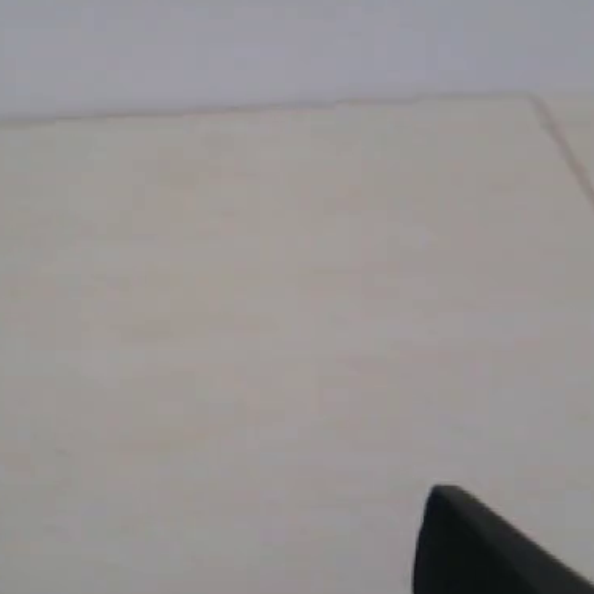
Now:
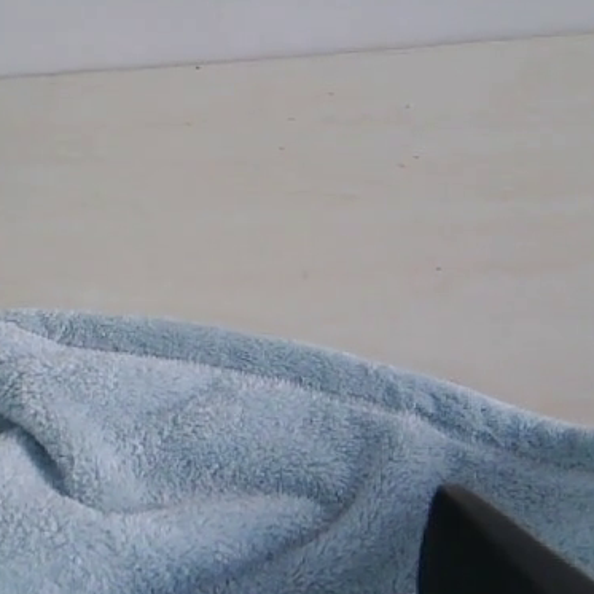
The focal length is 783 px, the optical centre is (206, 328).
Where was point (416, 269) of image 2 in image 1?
[37, 460]
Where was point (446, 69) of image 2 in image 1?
[91, 168]
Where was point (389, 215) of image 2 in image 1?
[8, 379]
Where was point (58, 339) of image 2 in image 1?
out of view
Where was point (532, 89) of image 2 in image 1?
[188, 198]
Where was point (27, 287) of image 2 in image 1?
out of view
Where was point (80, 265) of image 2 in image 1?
out of view
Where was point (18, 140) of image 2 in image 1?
out of view
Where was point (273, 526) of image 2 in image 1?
out of view
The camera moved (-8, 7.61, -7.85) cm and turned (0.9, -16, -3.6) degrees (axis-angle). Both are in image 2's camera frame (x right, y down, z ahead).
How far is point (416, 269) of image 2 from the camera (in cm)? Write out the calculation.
Match in image 1: (37, 460)
Lens distortion: small
Without the rotation = (37, 460) rotated by (-0.9, 16, 3.6) degrees = (250, 466)
Shift in y = 466 - 269 = 197 px
Pixels from centre = 466 - 328 = 138 px
Depth = (focal length × move down - pixels from centre × move ahead) / shift = (783 × 7.61 - 138 × (-7.85)) / 197 = (5958.63 - (-1083.3)) / 197 = 7041.93 / 197 = 35.7 cm
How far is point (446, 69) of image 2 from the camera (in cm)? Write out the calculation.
Match in image 1: (91, 168)
Lens distortion: small
Without the rotation = (91, 168) rotated by (-0.9, 16, 3.6) degrees = (321, 181)
Shift in x = 321 - 446 = -125 px
Pixels from centre = 321 - 206 = 115 px
Depth = (focal length × move right - pixels from centre × move ahead) / shift = (783 × (-8) - 115 × (-7.85)) / (-125) = (-6264 - (-902.75)) / (-125) = -5361.25 / (-125) = 42.9 cm
